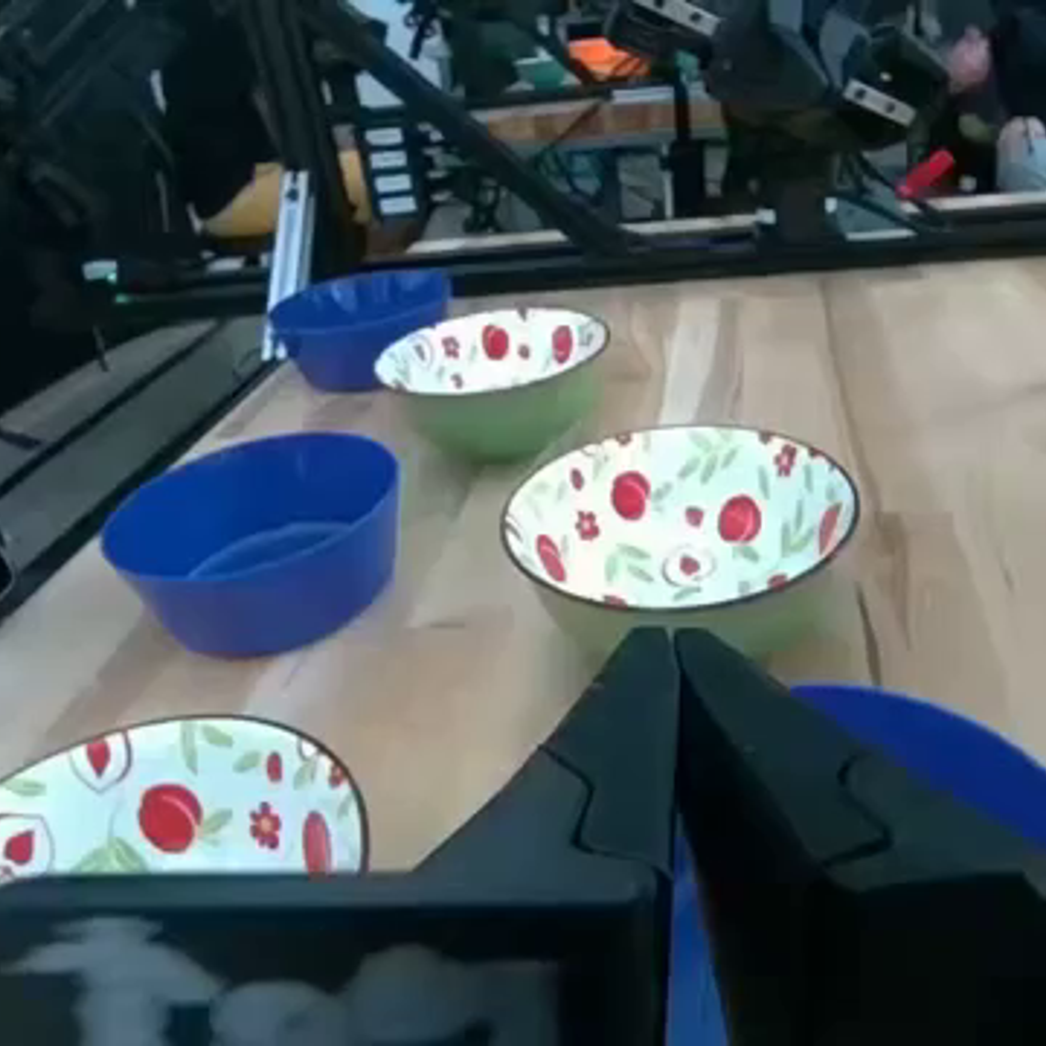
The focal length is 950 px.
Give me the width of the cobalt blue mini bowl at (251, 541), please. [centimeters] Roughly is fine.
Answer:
~10 centimeters.
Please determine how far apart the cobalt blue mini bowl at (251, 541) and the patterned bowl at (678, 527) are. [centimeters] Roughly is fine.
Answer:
~20 centimeters.
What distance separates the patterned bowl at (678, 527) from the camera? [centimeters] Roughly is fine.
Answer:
~38 centimeters.
